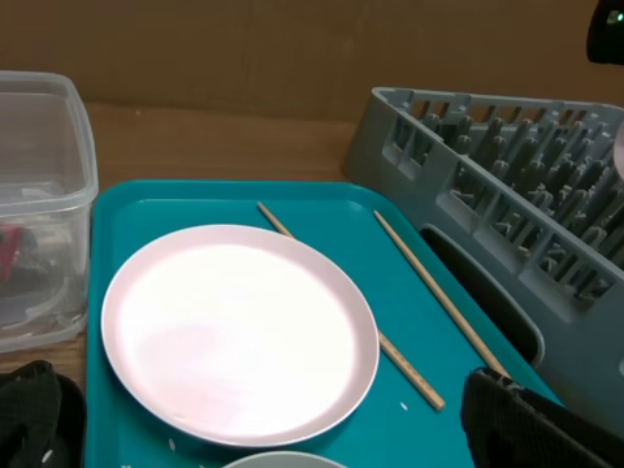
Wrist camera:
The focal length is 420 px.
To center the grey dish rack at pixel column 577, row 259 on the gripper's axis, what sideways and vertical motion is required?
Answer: Right 221 mm, then down 72 mm
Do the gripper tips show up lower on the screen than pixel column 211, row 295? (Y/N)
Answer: Y
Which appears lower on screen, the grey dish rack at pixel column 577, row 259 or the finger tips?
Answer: The finger tips
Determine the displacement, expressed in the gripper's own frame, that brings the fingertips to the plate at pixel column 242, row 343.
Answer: Left 13 mm, then down 120 mm, then forward 154 mm
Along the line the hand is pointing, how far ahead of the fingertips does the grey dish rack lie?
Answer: 185 mm
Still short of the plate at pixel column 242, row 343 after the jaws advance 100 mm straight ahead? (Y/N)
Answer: Y
